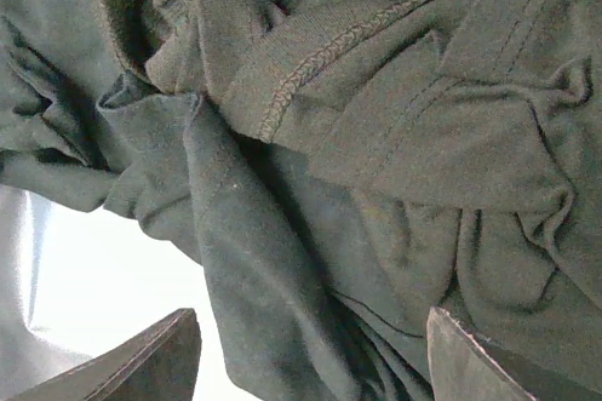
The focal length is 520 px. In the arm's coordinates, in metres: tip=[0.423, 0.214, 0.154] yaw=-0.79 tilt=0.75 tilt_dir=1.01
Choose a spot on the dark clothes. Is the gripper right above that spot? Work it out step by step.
Dark clothes: at (436, 139)
Spot straight below the gripper: (336, 274)
Offset right in the image ≈ 0.040 m
Offset up in the image ≈ 0.053 m
Image right, in the arm's axes = (cos(yaw), sin(yaw)) = (cos(-0.79), sin(-0.79)) = (0.704, -0.710)
Image up, in the arm's axes = (-sin(yaw), cos(yaw)) = (0.710, 0.704)
Move = offset right × image right + offset up × image up = 0.040 × (0.704, -0.710) + 0.053 × (0.710, 0.704) = (0.066, 0.009) m
Goal = tip + move = (0.423, 0.214) + (0.066, 0.009) = (0.489, 0.223) m
Length of the move = √(0.066² + 0.009²) = 0.067 m
Lined up (within 0.02 m)? 0.067 ≥ 0.02, so no
